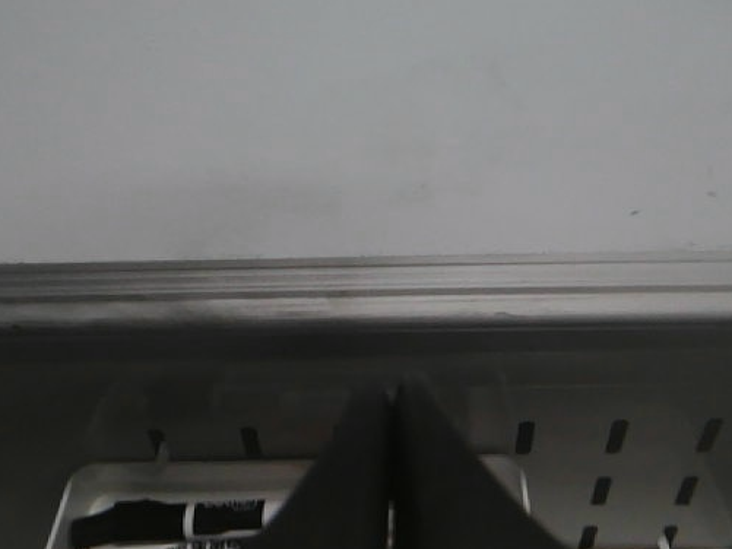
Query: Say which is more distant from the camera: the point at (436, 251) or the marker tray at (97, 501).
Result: marker tray at (97, 501)
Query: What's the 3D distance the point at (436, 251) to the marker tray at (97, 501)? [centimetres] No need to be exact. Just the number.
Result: 22
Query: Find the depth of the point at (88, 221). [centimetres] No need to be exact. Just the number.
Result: 20
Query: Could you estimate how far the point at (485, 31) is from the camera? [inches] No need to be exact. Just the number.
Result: 8
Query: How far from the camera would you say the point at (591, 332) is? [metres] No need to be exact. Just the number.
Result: 0.19
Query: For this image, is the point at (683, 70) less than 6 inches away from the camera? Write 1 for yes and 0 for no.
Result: 0
